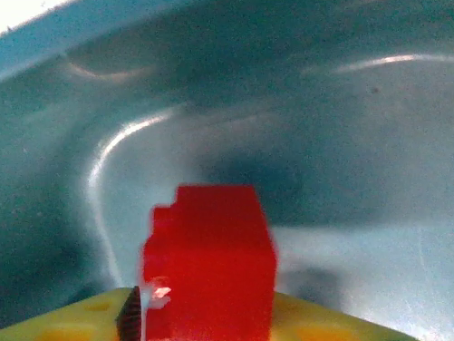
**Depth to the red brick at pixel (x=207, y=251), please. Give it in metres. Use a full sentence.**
Relative to the camera, the red brick at pixel (x=207, y=251) sits at a depth of 0.065 m.

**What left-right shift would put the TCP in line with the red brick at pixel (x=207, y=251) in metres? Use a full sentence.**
Compared with the fingertips, the red brick at pixel (x=207, y=251) sits off to the side by 0.003 m right.

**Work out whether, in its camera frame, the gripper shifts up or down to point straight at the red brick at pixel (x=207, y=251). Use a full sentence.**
Per the wrist feed, pointing the jaws at the red brick at pixel (x=207, y=251) needs a move up.

